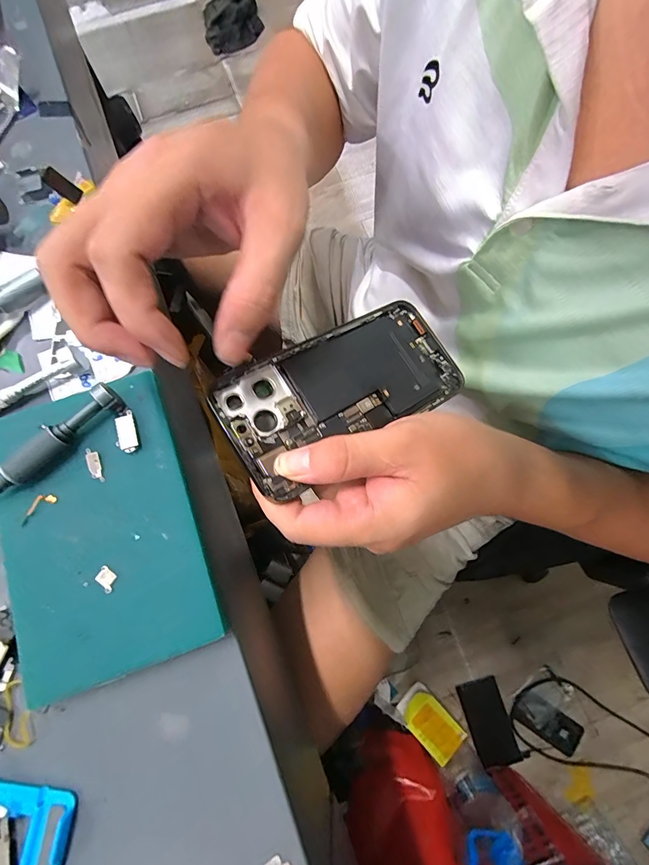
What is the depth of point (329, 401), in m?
0.235
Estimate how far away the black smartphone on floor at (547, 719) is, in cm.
84.5
